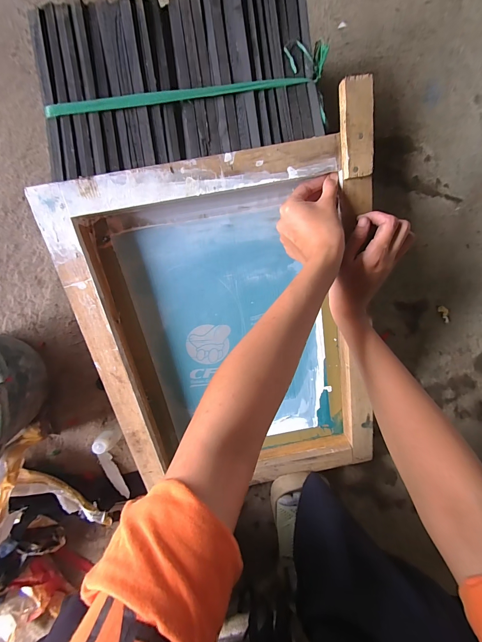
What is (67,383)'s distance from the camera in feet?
1.656

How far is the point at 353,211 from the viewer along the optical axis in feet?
1.136

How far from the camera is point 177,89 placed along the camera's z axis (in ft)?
1.220

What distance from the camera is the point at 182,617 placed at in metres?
0.124

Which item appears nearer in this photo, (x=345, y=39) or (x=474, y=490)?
(x=474, y=490)

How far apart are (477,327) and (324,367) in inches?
12.28

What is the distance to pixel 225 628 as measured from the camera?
0.488m

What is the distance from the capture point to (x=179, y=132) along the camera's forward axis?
37.3 cm

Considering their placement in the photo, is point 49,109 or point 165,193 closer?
point 165,193

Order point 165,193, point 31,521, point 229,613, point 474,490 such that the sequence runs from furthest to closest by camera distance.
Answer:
point 229,613, point 31,521, point 165,193, point 474,490

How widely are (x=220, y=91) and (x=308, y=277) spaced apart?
0.280 metres

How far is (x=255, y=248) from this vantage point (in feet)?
1.266

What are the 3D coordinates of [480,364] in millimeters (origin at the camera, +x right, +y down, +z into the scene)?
(441, 82, 515)

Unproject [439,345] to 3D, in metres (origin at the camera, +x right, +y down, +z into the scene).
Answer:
(0.362, 0.047, 0.511)

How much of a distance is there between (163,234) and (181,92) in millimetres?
176

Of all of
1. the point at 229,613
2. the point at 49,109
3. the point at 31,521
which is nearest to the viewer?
the point at 49,109

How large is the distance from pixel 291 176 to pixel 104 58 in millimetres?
277

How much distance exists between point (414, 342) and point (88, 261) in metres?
0.533

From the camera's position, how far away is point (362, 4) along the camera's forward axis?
533mm

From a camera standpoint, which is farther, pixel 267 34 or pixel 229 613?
pixel 229 613

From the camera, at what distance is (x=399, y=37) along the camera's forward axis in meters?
0.537

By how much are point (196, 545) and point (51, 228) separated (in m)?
0.337

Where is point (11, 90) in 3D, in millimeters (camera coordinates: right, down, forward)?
(-391, -392, 515)
